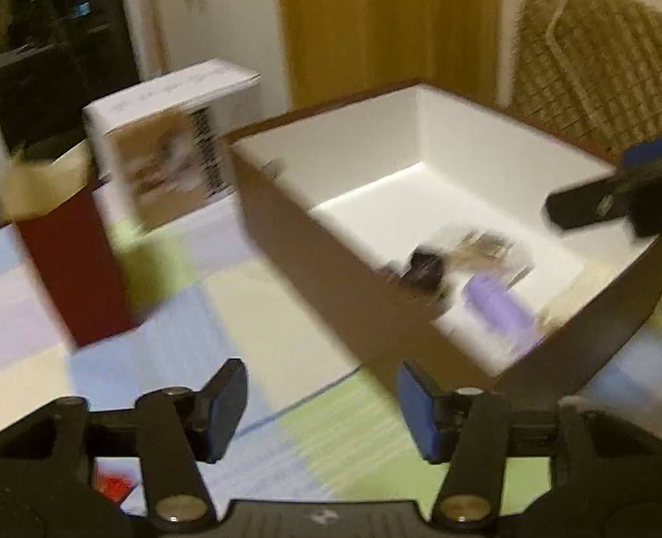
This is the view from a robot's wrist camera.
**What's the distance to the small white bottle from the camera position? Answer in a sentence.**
This photo doesn't show any small white bottle.

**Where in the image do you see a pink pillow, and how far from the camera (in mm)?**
I can't see the pink pillow here.

**What's the distance from my viewpoint to the dark red open carton? Tell me briefly.**
343 millimeters from the camera.

